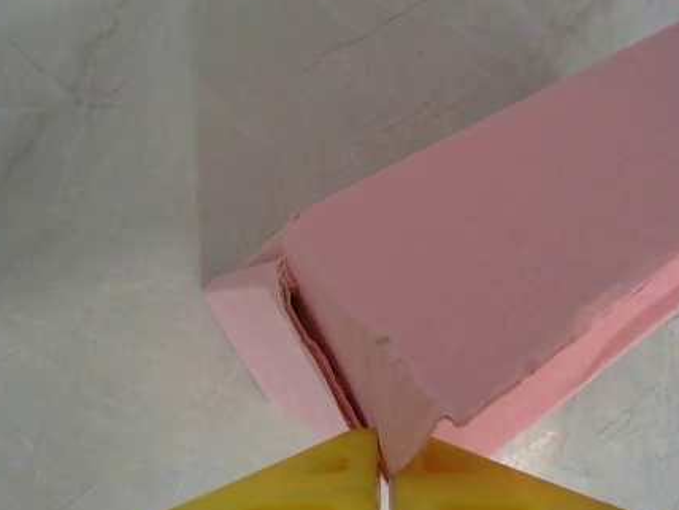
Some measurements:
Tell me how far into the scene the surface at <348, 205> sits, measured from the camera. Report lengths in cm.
It's roughly 9.6 cm from the lens.

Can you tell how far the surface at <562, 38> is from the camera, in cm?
Around 23.4 cm.

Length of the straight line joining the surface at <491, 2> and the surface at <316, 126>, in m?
approx 0.086 m

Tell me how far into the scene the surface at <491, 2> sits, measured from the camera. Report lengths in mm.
It's 225 mm away.

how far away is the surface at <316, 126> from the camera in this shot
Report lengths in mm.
Depth: 200 mm.

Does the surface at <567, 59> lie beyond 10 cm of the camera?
yes

